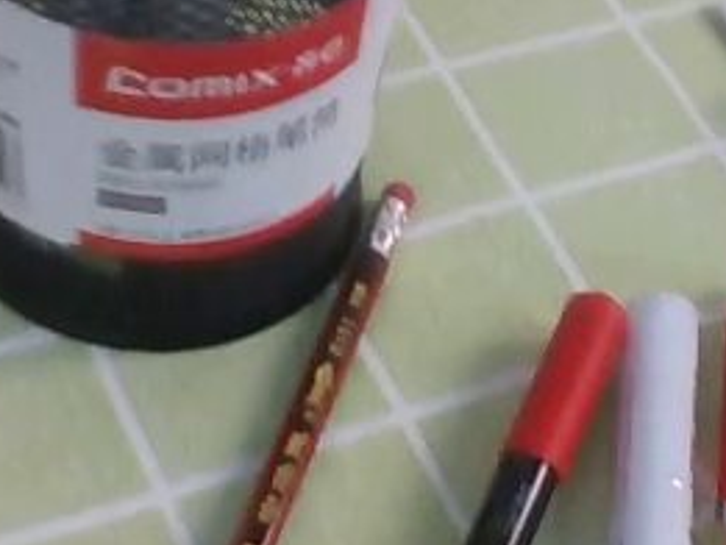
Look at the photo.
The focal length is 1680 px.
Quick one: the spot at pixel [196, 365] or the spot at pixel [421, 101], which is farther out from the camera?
spot at pixel [421, 101]
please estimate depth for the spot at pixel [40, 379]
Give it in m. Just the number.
0.311
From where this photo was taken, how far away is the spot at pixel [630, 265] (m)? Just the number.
0.344
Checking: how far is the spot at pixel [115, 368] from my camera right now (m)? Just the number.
0.315
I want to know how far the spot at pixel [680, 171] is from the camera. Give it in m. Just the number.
0.362
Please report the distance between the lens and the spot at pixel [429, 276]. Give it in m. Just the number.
0.336
